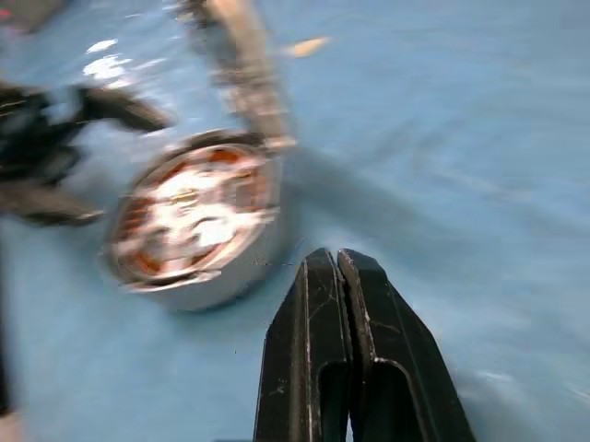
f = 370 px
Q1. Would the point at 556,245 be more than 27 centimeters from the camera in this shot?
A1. no

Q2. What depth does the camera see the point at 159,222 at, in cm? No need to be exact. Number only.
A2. 18

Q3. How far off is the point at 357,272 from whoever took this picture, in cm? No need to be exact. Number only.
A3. 8

